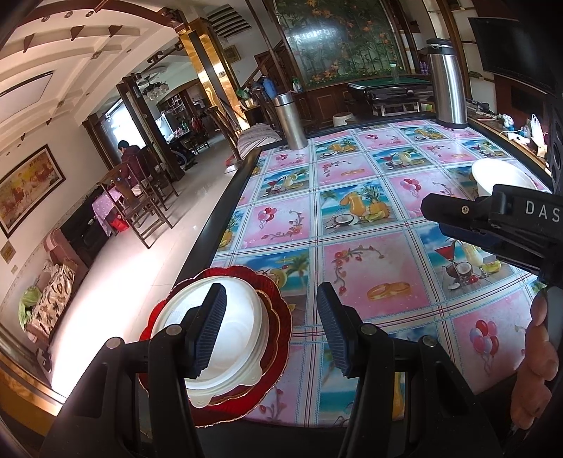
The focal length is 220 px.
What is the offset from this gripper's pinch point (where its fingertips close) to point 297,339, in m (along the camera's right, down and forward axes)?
(0.030, 0.084, 0.085)

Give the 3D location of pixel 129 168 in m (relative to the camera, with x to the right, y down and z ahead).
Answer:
(-1.534, -0.683, 1.935)

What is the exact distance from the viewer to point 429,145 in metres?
0.421

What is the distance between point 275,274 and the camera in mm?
304

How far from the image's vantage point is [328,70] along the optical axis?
99.94 inches

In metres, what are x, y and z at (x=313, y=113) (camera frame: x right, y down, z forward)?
(0.650, -1.749, 2.873)

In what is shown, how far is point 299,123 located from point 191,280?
1.841 feet

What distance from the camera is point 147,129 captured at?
342.3 centimetres

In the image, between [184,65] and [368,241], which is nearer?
[368,241]

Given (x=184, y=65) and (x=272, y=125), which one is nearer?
(x=272, y=125)

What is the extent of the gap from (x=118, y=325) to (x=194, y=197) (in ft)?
6.512

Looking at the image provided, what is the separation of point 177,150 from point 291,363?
5.306 meters

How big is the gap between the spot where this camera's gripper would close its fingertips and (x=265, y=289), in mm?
103

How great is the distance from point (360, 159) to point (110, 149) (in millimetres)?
5455

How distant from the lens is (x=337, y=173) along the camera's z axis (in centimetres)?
45.6

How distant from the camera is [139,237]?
2217mm

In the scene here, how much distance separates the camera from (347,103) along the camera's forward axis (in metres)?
2.359

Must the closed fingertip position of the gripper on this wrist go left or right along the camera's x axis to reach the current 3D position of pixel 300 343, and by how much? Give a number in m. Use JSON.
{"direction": "right", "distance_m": 0.033}

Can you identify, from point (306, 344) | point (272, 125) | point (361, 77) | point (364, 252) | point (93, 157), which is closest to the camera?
point (306, 344)

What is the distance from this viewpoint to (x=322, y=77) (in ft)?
8.584

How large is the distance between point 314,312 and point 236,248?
0.640 ft

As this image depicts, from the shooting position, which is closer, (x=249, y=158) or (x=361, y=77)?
(x=249, y=158)

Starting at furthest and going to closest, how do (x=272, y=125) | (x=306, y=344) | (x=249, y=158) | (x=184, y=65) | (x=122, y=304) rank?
1. (x=184, y=65)
2. (x=272, y=125)
3. (x=122, y=304)
4. (x=249, y=158)
5. (x=306, y=344)

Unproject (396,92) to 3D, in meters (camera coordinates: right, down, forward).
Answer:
(1.141, -1.251, 1.421)

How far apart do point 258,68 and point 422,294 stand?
146.62 inches

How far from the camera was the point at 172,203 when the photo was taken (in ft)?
10.173

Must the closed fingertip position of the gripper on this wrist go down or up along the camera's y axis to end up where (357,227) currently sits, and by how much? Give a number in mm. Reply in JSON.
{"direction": "up", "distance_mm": 40}
